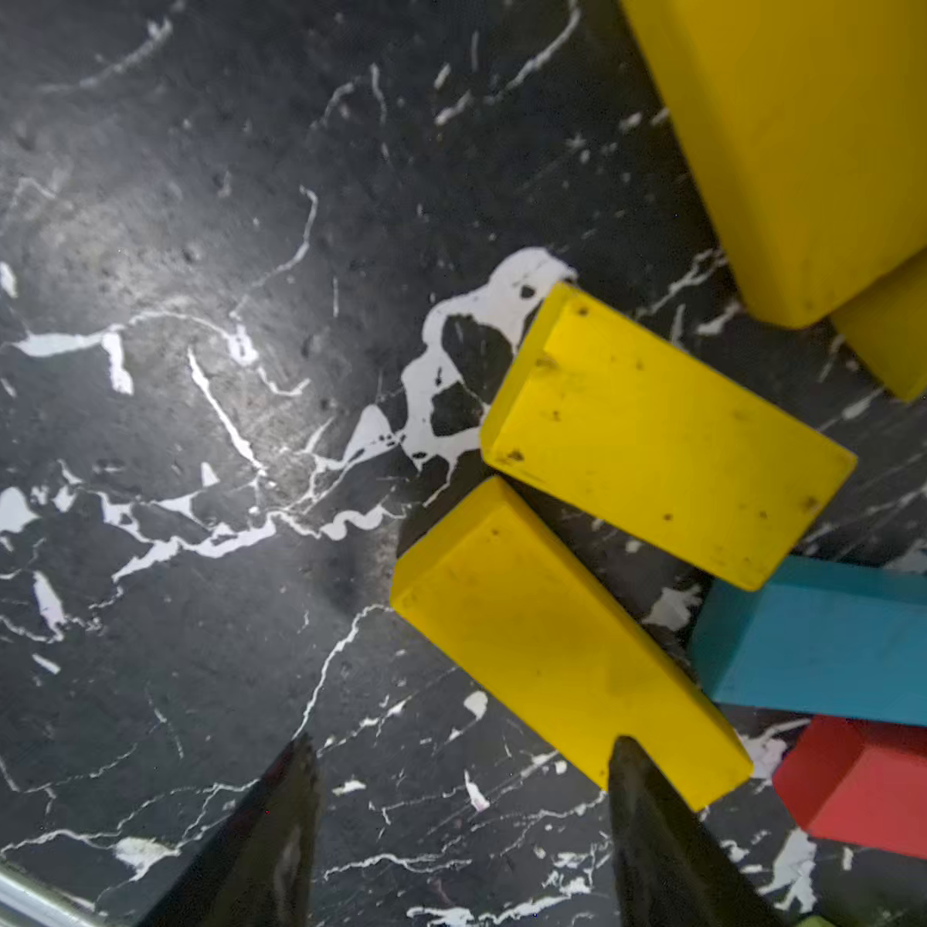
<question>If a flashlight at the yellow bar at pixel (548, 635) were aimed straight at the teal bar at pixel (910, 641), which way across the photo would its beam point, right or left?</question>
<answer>right</answer>
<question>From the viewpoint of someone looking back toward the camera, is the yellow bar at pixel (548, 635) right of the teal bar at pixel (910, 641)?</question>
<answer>yes</answer>
